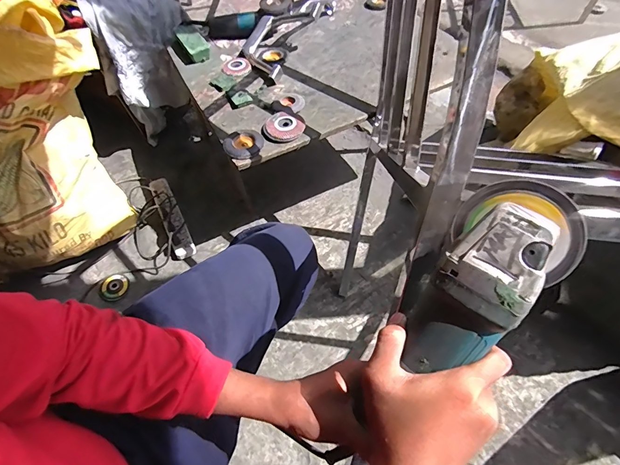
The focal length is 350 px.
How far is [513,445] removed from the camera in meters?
0.878

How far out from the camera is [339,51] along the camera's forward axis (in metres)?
1.049

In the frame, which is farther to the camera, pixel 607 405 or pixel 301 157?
pixel 301 157

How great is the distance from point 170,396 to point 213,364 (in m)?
0.049

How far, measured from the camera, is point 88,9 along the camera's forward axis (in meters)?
0.952

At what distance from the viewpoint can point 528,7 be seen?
2184 mm

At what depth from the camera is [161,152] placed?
1366 mm

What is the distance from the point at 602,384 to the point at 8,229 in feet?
5.161

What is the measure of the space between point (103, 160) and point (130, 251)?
0.445 metres

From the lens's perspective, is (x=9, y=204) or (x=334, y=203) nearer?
(x=9, y=204)

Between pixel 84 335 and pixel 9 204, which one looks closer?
pixel 84 335

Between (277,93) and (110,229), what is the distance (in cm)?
64.5

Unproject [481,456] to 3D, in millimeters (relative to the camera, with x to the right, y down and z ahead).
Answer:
(399, 527, 863)

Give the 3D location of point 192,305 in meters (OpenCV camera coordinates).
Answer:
(-0.147, 0.090, 0.428)

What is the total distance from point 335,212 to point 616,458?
92.9 cm

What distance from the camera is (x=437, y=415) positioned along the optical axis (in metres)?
0.258

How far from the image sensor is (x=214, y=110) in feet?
2.982

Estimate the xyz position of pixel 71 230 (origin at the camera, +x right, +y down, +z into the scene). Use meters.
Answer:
(-0.679, -0.006, 0.949)

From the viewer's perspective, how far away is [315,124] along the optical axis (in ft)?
2.845

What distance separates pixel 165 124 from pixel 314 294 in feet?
2.942

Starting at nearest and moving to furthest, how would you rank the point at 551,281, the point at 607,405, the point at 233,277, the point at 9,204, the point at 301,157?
the point at 551,281 → the point at 233,277 → the point at 9,204 → the point at 607,405 → the point at 301,157

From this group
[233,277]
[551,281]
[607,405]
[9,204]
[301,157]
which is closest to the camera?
[551,281]

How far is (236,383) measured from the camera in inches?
13.26
